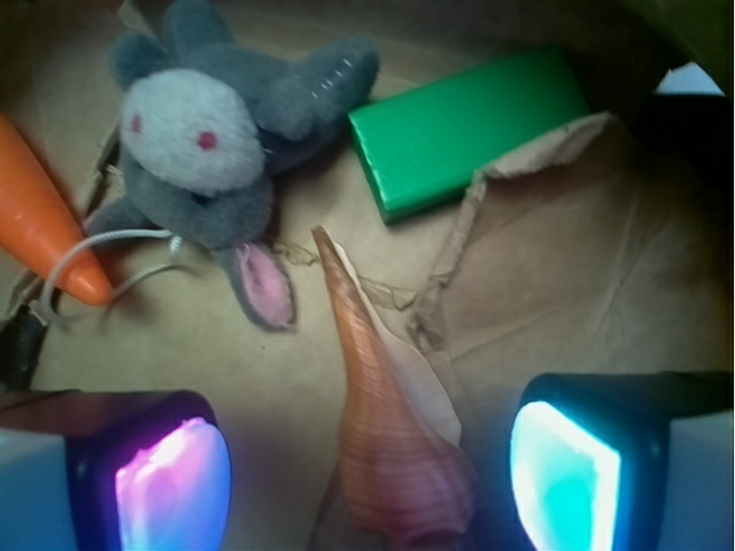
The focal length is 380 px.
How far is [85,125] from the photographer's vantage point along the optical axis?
11.6cm

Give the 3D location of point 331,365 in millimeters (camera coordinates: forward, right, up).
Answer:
(104, -5, -23)

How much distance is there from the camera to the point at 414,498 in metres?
0.070

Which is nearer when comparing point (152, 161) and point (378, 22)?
point (152, 161)

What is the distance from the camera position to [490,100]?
0.095 metres

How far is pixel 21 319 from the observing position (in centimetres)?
10.4

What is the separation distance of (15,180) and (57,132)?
34 millimetres

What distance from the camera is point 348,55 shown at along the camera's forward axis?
8.9 centimetres

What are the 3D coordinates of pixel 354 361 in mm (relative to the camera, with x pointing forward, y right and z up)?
(84, 1, -18)

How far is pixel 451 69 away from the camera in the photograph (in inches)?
4.37

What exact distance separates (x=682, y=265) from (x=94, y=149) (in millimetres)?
172

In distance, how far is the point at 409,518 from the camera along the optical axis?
0.069m

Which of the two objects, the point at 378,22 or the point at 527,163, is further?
the point at 378,22

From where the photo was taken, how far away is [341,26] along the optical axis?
114 mm

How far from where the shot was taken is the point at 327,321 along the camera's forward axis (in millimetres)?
105

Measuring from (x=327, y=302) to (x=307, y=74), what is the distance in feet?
0.192

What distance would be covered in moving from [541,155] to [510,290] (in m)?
0.036

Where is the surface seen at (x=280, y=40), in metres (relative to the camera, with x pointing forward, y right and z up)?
(0.115, -0.021, 0.076)

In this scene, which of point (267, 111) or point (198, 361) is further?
point (198, 361)

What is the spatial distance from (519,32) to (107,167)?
130mm
